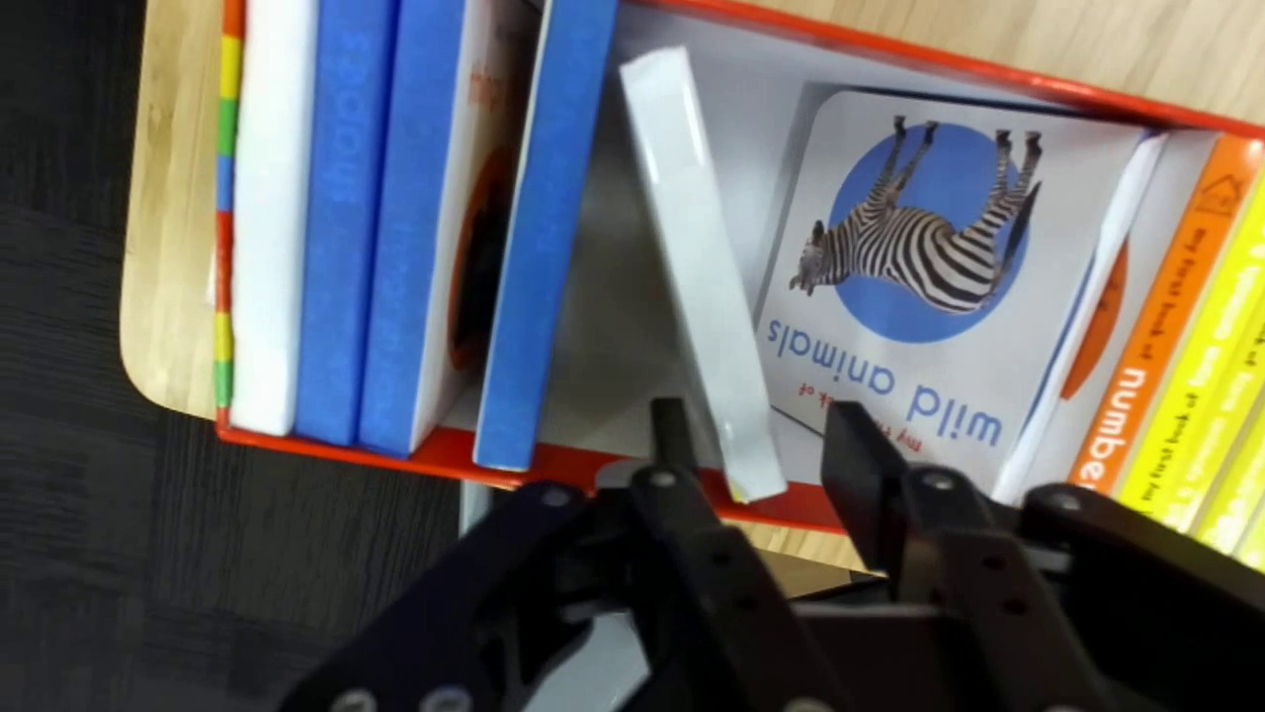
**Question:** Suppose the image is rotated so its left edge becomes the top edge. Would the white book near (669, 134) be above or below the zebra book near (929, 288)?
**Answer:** above

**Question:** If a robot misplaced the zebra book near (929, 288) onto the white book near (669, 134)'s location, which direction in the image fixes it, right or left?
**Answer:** right

